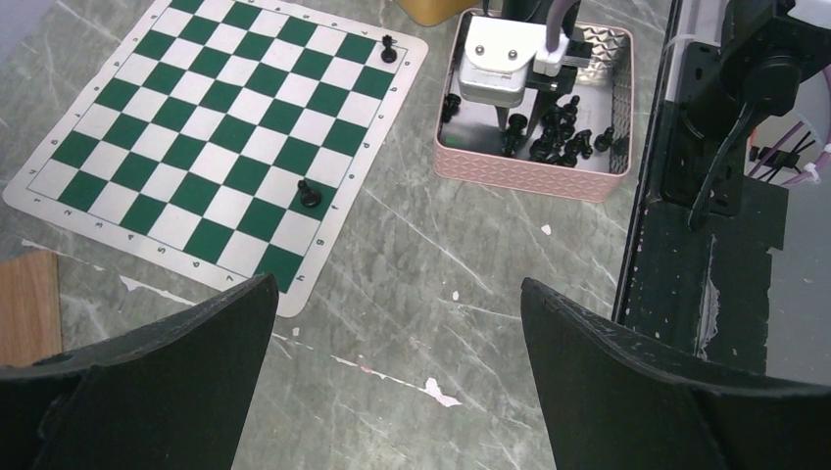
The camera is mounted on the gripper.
Along the approach vector, what's the offset from the TCP to the board seen at (240, 100)?
About 0.318 m

Left or right of the gripper: the board seen at (240, 100)?
Left

